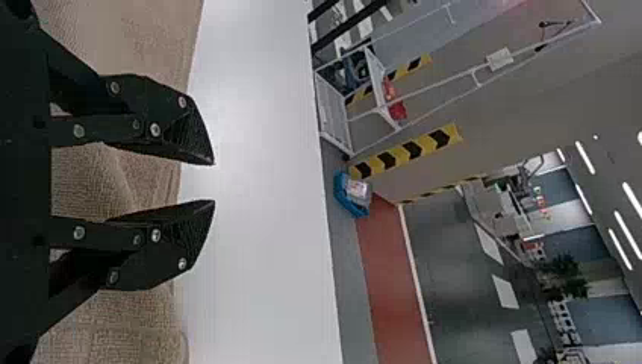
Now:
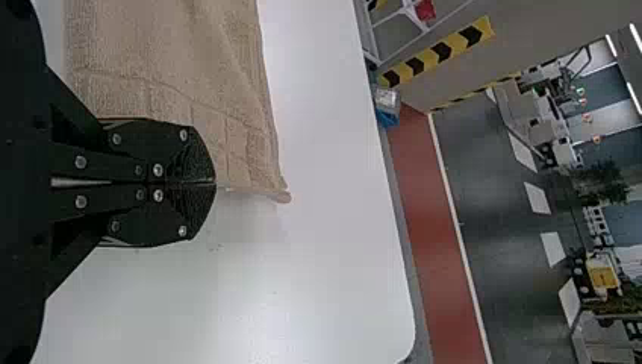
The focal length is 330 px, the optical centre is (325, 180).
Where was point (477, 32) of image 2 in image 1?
[445, 136]
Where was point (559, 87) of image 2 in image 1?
[518, 183]
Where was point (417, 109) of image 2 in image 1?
[387, 201]
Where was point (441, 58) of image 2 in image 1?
[412, 155]
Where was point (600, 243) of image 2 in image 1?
[568, 341]
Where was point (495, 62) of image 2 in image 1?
[462, 163]
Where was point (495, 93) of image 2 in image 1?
[463, 187]
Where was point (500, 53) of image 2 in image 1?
[467, 156]
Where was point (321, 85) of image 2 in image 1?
[265, 230]
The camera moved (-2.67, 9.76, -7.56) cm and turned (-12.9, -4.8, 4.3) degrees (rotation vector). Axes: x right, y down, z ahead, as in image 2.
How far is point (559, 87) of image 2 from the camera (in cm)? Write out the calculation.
In image 1: (518, 183)
Lens distortion: small
Without the rotation = (518, 183) rotated by (12.9, 4.8, -4.3) degrees = (560, 89)
Disparity in y = 89 - 87 = 2 px, too small to triangulate
Depth: about 892.3 cm
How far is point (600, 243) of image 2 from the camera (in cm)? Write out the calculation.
In image 1: (568, 341)
Lens distortion: small
Without the rotation = (568, 341) rotated by (12.9, 4.8, -4.3) degrees = (601, 245)
Disparity in y = 245 - 243 = 2 px, too small to triangulate
Depth: about 1170.4 cm
